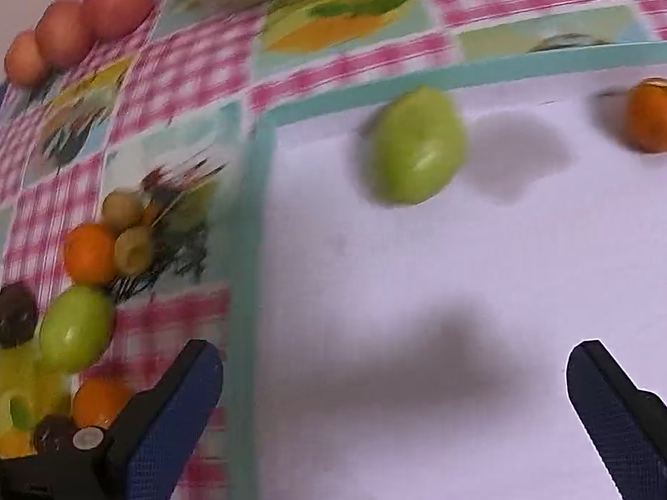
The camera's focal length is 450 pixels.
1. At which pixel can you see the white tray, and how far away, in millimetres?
(540, 304), 166 mm
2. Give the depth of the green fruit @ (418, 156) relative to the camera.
181 mm.
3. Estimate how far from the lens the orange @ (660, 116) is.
164 mm.
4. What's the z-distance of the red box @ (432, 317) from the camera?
Not in the image.
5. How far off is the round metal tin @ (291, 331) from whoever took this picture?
Can't see any round metal tin.
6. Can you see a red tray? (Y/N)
N.
